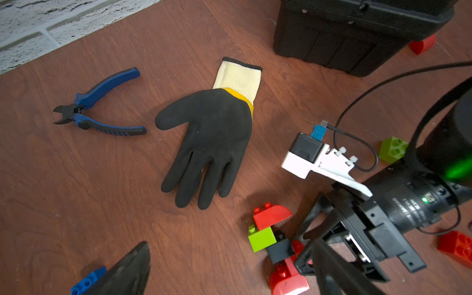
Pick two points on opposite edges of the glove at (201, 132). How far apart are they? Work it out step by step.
Actual size ≈ 13.3 cm
Edges: (155, 124), (248, 140)
Size in pixels = √((248 - 155)² + (140 - 124)²) = 94 px
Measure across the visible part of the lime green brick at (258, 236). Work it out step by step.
Actual size ≈ 3.1 cm
Edges: (249, 240), (272, 231)
Size in pixels = √((272 - 249)² + (240 - 231)²) = 25 px
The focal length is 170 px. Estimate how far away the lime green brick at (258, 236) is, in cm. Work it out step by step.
Distance = focal length × actual size / size in pixels = 170 × 3.1 / 25 = 21.1 cm
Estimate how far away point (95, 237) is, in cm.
23.7
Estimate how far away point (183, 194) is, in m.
0.230
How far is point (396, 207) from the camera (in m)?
0.159
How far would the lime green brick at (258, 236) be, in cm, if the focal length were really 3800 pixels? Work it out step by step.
Distance = focal length × actual size / size in pixels = 3800 × 3.1 / 25 = 471.2 cm
